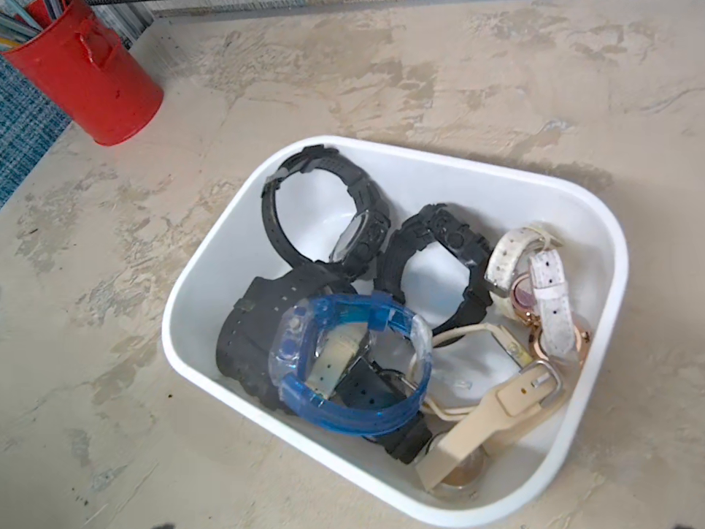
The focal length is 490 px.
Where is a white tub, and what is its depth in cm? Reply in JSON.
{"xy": [501, 198], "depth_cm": 28.0}
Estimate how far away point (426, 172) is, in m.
0.298
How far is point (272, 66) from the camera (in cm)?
52.5
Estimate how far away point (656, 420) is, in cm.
24.8
